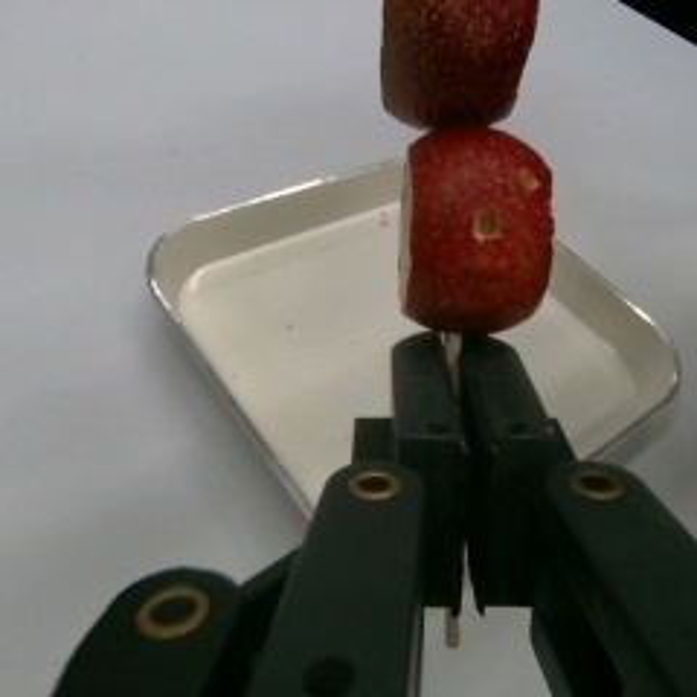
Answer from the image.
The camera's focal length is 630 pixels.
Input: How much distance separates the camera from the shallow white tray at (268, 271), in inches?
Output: 9.5 in.
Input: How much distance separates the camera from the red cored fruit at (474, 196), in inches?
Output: 3.4 in.
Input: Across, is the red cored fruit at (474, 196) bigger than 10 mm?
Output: Yes.
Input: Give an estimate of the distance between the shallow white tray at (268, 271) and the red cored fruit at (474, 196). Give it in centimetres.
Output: 16.4 cm.
